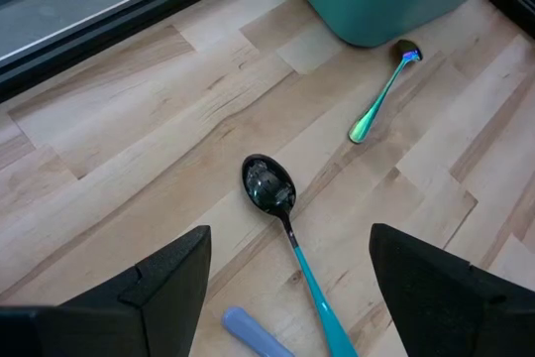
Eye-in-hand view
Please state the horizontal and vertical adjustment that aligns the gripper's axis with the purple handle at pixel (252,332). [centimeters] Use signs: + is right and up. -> -2, -13
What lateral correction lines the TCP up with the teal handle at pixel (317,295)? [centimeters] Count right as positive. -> +3
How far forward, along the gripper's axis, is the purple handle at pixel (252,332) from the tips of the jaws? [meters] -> 0.09
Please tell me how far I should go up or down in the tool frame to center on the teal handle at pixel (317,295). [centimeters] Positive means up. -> -12
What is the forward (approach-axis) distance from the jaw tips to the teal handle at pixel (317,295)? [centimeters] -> 12
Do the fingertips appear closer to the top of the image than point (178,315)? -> yes
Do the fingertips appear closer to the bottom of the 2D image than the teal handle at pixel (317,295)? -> no
